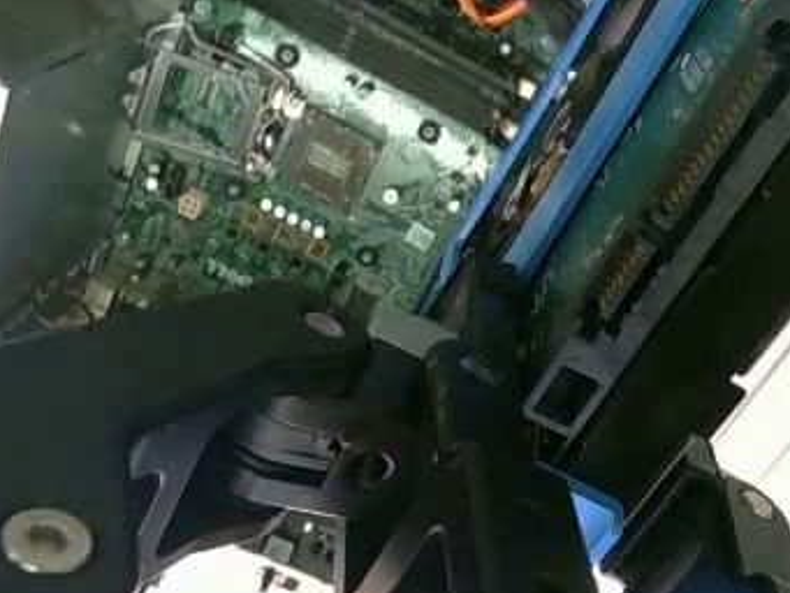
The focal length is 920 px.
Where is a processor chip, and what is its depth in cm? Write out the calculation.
Pixel: (330, 160)
Edges: (292, 141), (367, 178)
Size in the image = √((367 − 292)² + (178 − 141)²) = 84 px
Physical size ≈ 4.1 cm
Depth = focal length × physical size / size in the image = 920 × 4.1 / 84 = 44.9 cm
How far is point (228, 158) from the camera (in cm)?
45.8
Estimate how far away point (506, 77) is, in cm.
41.6
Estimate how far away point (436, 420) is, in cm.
10.6
